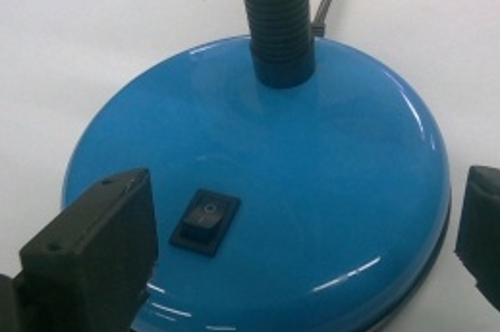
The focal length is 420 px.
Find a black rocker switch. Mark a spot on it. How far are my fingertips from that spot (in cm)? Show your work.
Where the fingertips would meet: at (310, 228), depth: about 11.2 cm
Black rocker switch: at (207, 215), depth: about 12.5 cm
Forward = object depth - fingertip depth = 12.5 - 11.2 = 1.3 cm
Right of the fingertips: about -2.9 cm
Down from the fingertips: about -0.3 cm
Distance = sqrt(forward^2 + right^2 + down^2) = sqrt(1.3^2 + (-2.9)^2 + (-0.3)^2) = 3.2 cm
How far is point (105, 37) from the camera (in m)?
0.23
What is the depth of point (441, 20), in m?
0.21
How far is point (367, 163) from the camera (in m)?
0.13
